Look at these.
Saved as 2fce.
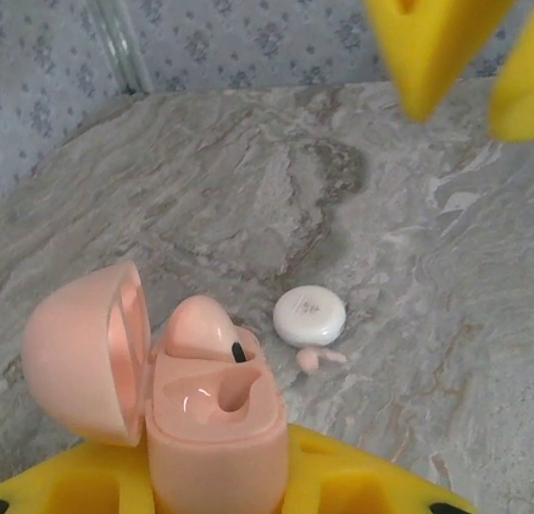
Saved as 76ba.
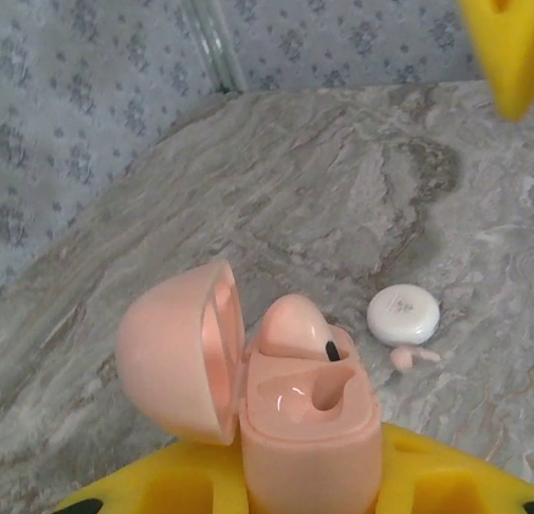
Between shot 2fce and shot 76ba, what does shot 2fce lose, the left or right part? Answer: left
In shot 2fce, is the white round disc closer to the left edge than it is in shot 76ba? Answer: yes
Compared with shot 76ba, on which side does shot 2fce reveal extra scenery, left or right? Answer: right
